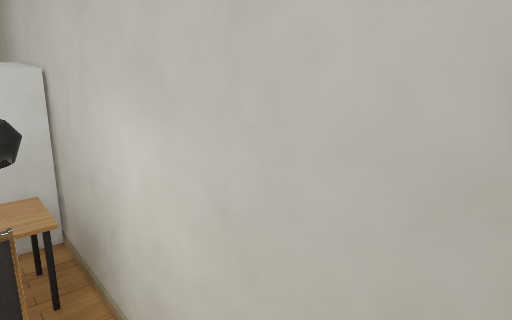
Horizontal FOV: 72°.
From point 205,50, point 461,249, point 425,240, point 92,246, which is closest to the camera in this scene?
point 461,249

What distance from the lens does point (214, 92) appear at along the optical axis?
4.576 feet

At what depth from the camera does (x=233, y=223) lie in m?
1.443

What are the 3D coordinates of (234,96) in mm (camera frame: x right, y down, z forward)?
(-80, -236, 1306)

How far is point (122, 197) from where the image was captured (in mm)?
2351

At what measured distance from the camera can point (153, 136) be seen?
1.860 metres

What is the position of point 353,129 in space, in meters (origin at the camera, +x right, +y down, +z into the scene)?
(0.265, -0.083, 0.952)

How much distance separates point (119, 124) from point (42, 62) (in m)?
1.839

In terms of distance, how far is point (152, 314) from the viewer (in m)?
2.287

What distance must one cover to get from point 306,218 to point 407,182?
1.206 ft

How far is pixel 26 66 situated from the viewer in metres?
3.476

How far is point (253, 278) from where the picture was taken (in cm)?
140.1

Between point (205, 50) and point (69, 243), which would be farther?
point (69, 243)

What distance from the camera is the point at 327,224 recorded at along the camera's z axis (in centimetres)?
107.3

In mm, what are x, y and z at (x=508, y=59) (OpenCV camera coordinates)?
(485, -193, 675)

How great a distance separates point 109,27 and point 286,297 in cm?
178.5

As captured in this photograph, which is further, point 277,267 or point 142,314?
point 142,314

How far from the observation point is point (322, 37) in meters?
0.979

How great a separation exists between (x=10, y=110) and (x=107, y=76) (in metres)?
1.682

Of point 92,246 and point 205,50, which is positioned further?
point 92,246

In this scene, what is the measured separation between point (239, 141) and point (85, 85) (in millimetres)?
1756

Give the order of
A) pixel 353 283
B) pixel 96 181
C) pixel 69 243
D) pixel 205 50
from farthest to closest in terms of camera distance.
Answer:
1. pixel 69 243
2. pixel 96 181
3. pixel 205 50
4. pixel 353 283

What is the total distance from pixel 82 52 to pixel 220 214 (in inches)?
69.19
